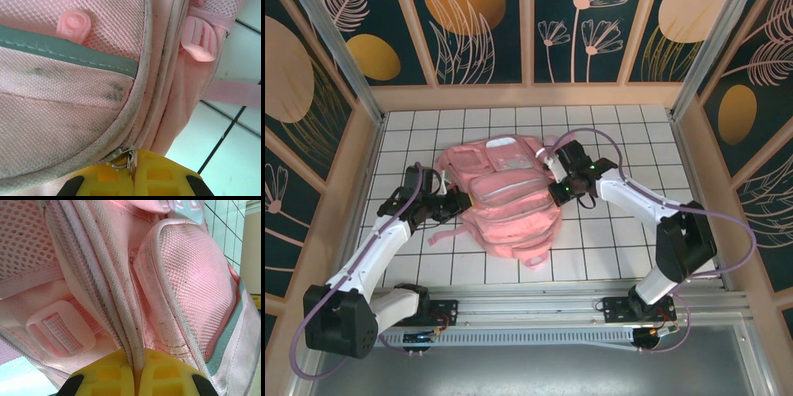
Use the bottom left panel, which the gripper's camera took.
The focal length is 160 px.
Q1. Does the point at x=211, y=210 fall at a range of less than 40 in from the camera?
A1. yep

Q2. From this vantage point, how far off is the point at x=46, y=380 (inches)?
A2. Somewhere near 7.7 in.

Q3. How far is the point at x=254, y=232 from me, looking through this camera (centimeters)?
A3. About 70.6 cm.

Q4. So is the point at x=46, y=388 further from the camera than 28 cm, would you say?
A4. nope

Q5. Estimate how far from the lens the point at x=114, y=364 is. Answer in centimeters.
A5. That's 7.2 cm.

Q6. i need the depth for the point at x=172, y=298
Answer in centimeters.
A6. 13.4 cm from the camera.

